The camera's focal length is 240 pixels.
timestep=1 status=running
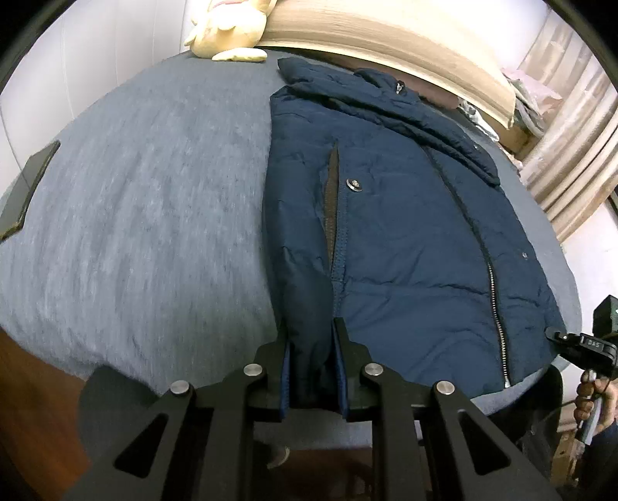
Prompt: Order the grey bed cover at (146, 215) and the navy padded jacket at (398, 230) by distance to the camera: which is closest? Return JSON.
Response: {"answer": "grey bed cover"}

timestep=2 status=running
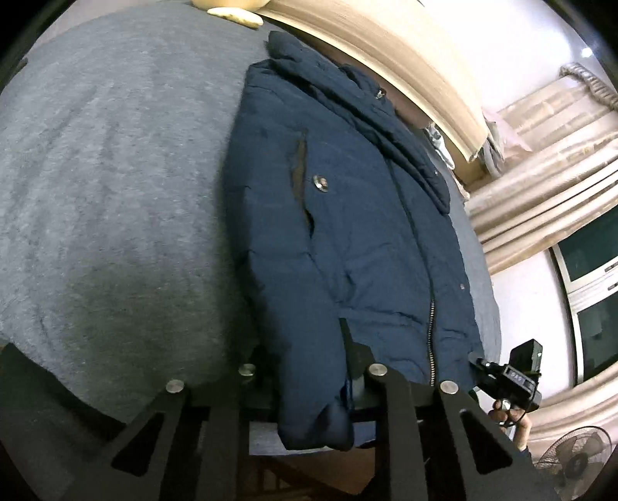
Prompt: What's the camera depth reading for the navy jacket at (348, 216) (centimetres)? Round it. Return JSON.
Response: {"answer_cm": 18}

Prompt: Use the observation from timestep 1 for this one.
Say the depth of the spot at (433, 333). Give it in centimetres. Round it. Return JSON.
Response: {"answer_cm": 15}

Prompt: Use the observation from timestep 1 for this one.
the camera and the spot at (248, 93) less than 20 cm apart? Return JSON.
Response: {"answer": false}

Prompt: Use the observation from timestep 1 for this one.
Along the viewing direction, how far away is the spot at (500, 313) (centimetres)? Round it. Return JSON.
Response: {"answer_cm": 17}

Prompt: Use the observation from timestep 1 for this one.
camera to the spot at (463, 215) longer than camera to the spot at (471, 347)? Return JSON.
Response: {"answer": true}

